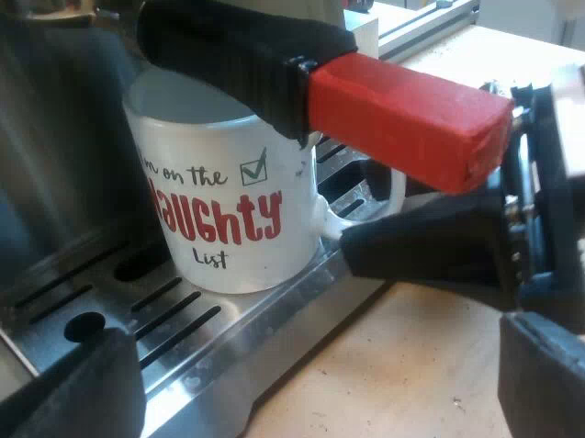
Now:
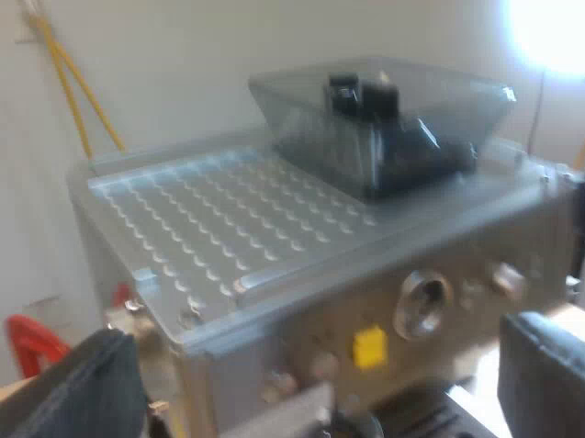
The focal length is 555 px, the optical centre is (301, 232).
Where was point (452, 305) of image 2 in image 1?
out of view
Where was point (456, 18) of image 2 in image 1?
out of view
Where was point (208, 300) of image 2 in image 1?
out of view
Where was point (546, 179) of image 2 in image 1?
out of view
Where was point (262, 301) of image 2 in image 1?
out of view
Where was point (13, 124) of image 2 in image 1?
out of view
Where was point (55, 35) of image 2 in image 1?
out of view
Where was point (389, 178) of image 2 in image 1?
out of view
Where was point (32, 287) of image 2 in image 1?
out of view
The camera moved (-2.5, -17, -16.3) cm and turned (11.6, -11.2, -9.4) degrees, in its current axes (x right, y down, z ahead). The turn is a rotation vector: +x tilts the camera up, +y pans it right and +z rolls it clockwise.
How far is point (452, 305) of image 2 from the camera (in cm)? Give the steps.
Match in image 1: out of view, so can't triangulate
Depth ≈ 35.7 cm
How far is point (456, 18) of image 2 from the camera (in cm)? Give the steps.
Match in image 1: out of view, so can't triangulate
Depth ≈ 78.7 cm
